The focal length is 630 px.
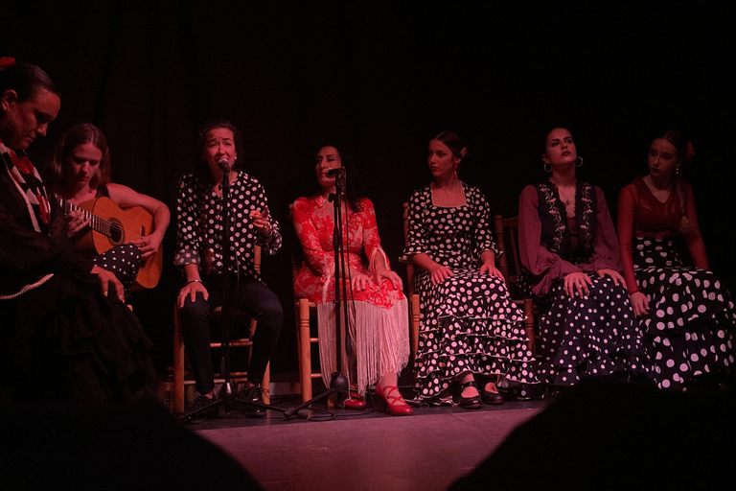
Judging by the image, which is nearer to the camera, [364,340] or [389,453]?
[389,453]

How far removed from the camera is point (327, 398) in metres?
3.30

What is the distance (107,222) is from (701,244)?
3240 mm

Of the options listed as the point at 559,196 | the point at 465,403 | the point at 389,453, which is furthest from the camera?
the point at 559,196

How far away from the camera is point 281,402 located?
11.7 feet

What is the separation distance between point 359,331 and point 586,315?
3.80 feet

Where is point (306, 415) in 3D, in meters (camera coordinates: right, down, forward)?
(-0.28, 0.77, 2.85)

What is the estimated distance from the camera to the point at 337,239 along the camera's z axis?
10.1 ft

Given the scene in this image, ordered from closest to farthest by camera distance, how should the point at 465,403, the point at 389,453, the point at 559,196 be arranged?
the point at 389,453
the point at 465,403
the point at 559,196

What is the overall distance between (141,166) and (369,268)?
1.42 m

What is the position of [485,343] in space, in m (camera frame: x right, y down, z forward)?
(0.61, 0.51, 3.29)

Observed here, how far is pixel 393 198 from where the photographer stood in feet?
13.4

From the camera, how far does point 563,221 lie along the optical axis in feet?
11.7

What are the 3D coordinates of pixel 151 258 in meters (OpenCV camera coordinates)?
(-1.16, 0.07, 3.38)

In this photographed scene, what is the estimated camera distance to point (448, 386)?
322cm

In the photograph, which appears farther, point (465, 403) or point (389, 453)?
point (465, 403)

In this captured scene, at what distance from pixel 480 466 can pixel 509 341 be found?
2.83m

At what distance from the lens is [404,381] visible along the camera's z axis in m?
4.04

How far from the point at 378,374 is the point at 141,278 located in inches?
51.8

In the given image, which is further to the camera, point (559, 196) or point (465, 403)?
point (559, 196)

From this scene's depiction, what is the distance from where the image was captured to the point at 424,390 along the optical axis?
3209 mm

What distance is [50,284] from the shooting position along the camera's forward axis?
220 cm

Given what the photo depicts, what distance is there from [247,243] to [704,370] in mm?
2442
